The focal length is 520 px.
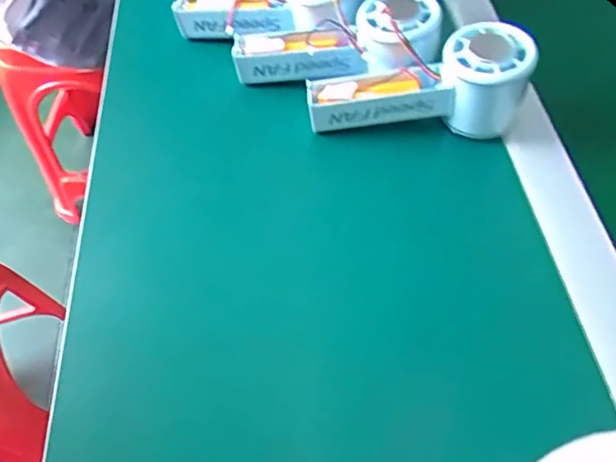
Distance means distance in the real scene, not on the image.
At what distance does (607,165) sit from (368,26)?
0.232 metres

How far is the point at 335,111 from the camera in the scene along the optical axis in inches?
14.17

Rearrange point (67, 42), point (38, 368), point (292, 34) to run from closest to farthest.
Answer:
point (292, 34), point (67, 42), point (38, 368)

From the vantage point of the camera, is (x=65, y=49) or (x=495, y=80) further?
(x=65, y=49)

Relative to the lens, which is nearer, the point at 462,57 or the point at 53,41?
the point at 462,57

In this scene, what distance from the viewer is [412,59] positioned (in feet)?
1.172

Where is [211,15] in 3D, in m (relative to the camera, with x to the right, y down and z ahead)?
(-0.076, -0.170, 0.409)

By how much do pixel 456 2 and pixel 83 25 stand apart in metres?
0.610

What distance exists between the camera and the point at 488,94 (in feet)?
1.113

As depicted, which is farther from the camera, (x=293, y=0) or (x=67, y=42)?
(x=67, y=42)

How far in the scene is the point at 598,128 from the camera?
39.7 centimetres

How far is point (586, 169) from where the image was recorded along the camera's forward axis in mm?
430

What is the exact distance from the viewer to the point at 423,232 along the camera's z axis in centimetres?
47.3

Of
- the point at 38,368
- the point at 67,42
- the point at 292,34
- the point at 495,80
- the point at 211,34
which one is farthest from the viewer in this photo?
the point at 38,368

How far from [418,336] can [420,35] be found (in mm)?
328

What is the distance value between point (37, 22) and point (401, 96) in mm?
765

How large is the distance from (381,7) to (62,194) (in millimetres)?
1029

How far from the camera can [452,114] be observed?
1.206 ft

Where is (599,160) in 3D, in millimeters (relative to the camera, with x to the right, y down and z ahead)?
(238, -57, 424)

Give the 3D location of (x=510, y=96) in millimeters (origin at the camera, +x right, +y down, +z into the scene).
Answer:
(136, -90, 350)

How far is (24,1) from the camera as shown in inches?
30.43

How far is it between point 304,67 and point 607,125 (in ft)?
0.765

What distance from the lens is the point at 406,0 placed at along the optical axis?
376 mm
